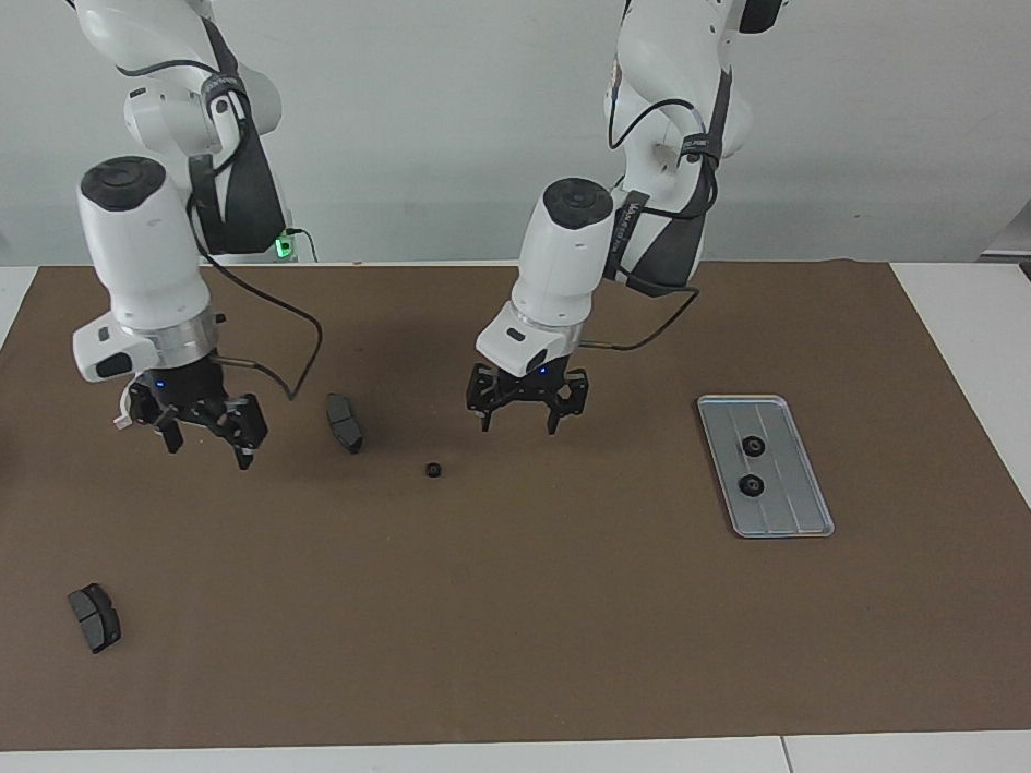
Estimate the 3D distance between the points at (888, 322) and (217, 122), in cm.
114.0
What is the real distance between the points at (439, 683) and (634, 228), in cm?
57.7
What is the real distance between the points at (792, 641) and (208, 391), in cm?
77.3
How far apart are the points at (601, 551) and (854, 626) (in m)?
0.332
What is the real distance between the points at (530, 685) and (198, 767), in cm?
39.6
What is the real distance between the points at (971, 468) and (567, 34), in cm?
119.8
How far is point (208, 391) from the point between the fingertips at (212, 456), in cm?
12.9
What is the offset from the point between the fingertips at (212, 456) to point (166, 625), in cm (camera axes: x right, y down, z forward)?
-8.2, 22.2, 6.8
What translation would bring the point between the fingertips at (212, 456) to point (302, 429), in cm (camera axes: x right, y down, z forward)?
5.3, -1.9, 24.4
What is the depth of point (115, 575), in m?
0.888
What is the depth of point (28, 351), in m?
1.103
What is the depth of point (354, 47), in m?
1.542
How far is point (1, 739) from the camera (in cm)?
77.4
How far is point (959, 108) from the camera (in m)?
1.745
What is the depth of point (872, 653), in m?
0.851
